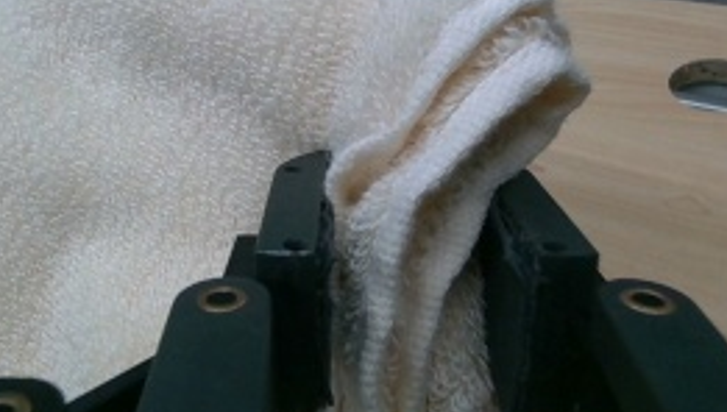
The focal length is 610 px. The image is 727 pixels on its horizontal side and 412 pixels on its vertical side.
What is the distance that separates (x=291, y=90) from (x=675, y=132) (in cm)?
29.9

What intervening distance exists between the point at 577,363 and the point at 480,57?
0.140ft

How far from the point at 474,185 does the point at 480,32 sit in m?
0.02

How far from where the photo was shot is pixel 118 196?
127 millimetres

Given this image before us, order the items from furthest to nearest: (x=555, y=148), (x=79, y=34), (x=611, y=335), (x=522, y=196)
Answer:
(x=555, y=148) > (x=79, y=34) > (x=522, y=196) > (x=611, y=335)

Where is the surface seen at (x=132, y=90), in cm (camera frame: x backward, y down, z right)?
(-13.0, -2.5, -5.1)

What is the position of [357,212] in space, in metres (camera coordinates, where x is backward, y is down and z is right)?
(-0.087, 0.001, -0.001)

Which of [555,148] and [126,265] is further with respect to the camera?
[555,148]

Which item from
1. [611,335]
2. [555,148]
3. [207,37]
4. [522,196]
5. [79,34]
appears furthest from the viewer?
[555,148]

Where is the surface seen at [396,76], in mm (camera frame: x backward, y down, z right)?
(-91, -20, 5)

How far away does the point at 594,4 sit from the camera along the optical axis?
439 millimetres

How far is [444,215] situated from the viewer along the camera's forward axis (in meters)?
0.09

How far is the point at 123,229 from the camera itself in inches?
4.93

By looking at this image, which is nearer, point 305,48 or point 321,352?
point 321,352

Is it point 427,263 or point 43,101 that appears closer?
point 427,263

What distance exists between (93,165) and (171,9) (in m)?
0.04

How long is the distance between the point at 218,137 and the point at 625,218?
24.9 centimetres

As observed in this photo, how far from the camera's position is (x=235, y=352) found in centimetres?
6.2

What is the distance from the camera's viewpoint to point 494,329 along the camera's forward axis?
0.286ft

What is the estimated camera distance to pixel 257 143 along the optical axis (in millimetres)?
114

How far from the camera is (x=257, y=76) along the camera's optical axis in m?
0.11

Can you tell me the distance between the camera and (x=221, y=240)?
0.375 ft

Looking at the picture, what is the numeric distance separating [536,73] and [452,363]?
0.04m
